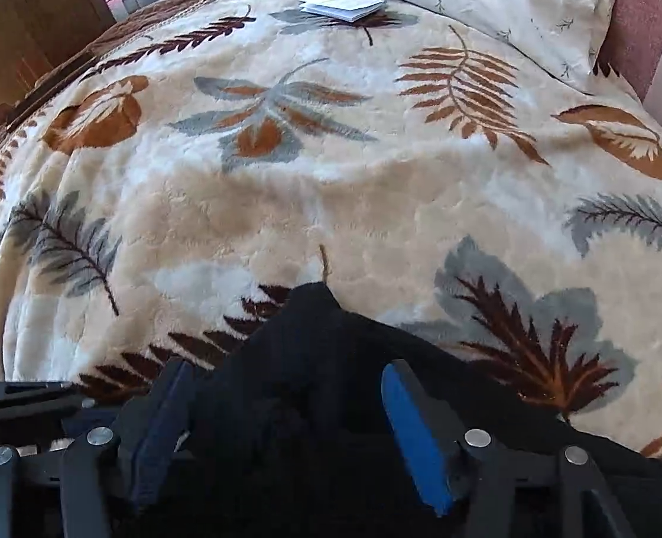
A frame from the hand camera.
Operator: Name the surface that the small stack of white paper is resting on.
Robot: The leaf-patterned blanket.
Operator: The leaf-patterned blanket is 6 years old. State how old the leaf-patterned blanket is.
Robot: The leaf-patterned blanket is 6 years old.
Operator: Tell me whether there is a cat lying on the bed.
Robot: No, there is no cat on the bed.
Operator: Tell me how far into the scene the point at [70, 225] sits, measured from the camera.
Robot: Approx. 21.9 centimeters
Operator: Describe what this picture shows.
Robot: A gripper with blue-lined jaws and some black material are in front of a bed covered by a cream blanket with brown, orange and grey leaves, with some white paper and a pale pillow near the far side.
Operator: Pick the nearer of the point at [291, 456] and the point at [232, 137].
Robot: The point at [291, 456]
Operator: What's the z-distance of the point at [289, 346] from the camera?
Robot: Approx. 17.4 centimeters
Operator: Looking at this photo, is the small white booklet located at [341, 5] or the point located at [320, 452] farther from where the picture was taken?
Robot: The small white booklet
